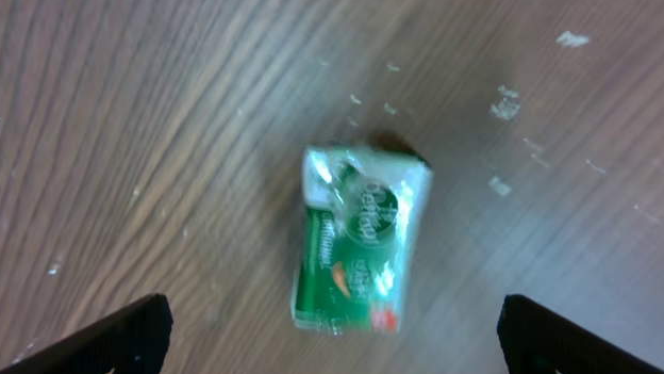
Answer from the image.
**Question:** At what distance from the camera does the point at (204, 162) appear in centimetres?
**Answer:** 18.4cm

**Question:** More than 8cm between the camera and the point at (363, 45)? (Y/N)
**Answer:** Y

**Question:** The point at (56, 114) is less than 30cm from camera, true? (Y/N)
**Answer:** Y

